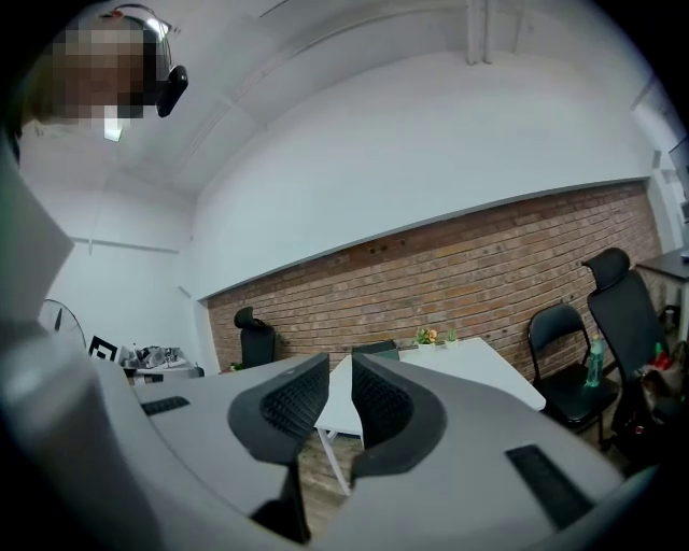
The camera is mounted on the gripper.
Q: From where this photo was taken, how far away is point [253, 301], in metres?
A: about 1.485m
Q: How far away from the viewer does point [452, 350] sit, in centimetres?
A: about 69.9cm
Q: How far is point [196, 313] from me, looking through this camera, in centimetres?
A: about 189.1cm
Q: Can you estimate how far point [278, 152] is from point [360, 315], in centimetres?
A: about 161.2cm
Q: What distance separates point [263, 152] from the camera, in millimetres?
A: about 1367mm
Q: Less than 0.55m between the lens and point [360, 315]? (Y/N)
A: N
